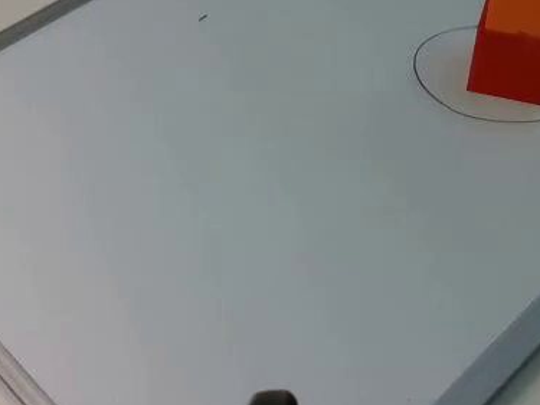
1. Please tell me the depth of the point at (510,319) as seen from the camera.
17.1 inches
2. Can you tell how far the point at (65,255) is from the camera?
19.1 inches
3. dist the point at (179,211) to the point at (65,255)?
2.5 inches
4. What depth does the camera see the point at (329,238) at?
18.7 inches
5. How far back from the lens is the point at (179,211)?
19.6 inches
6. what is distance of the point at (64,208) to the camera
20.0 inches
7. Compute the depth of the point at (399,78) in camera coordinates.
21.5 inches
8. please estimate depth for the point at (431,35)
22.4 inches
